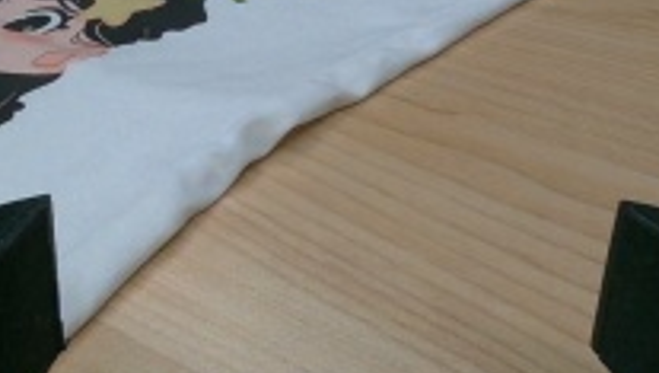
Under 13 centimeters from the camera, the hem seen at (141,243)?
no
Could you estimate how far the spot at (291,250) is from the camera? Answer in cm.
Roughly 17.3 centimeters from the viewpoint.
What distance is the spot at (577,361) from the camera at? Answer in cm.
14.9 centimeters from the camera.
The hem seen at (141,243) is how far from the spot at (577,361)? Answer in cm.
That's roughly 10.3 centimeters.
Depth order question: does the spot at (536,164) come after the spot at (284,23) going away from the camera?
no
How distant is the spot at (431,84) from the spot at (151,224)? Answer in cm.
approx 10.5 centimeters
Is it the spot at (431,84) or the spot at (167,333) that's farther from the camera?
The spot at (431,84) is more distant.
Tell me how far into the scene the spot at (151,224) sits, measured from the camera. Answer in cm.
Depth: 17.4 centimeters.
